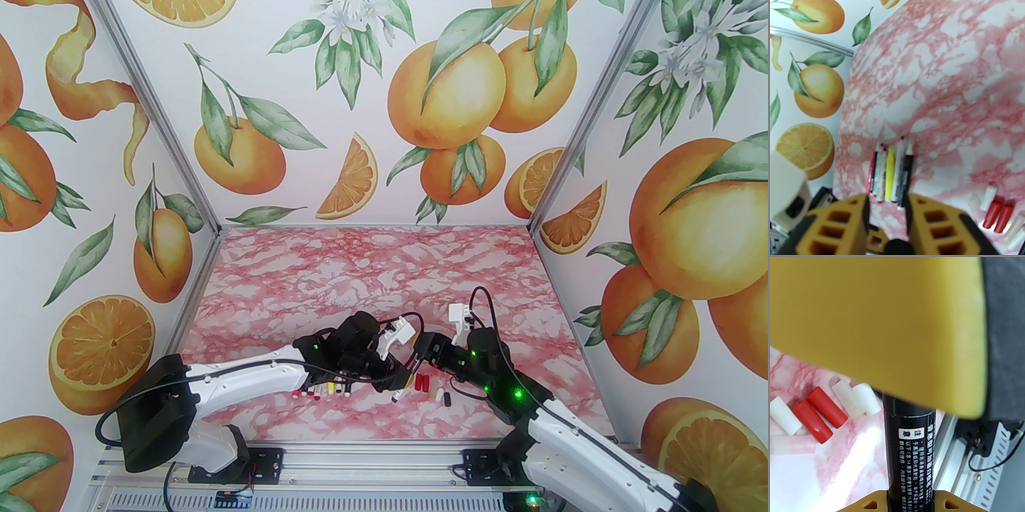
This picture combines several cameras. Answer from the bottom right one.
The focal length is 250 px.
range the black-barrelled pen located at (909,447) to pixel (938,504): 29 mm
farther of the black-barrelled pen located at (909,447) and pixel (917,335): the black-barrelled pen located at (909,447)
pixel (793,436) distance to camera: 191 mm
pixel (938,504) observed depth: 78 mm
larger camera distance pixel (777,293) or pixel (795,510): pixel (795,510)
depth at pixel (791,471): 183 mm
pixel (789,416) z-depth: 182 mm
